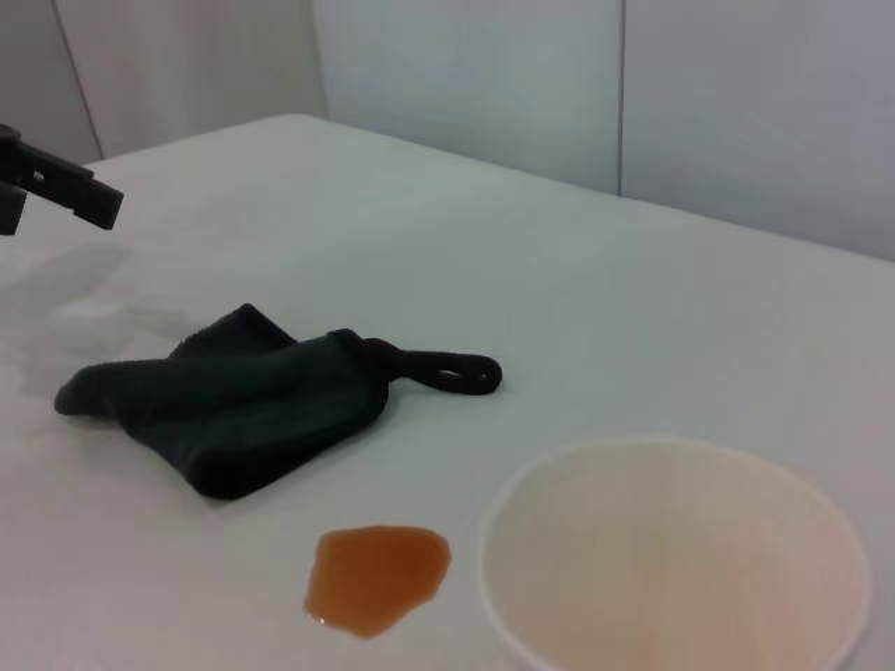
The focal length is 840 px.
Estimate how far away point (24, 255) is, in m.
0.55
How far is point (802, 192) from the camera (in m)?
0.49
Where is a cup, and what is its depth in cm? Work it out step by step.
Location: (635, 552)
Edges: (478, 554), (864, 554)
Size in the image = 864 - 478 = 386 px
Real size ~ 12.1 cm
Distance = focal length * real size / size in the image = 840 * 12.1 / 386 = 26.3 cm
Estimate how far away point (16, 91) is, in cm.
163.3
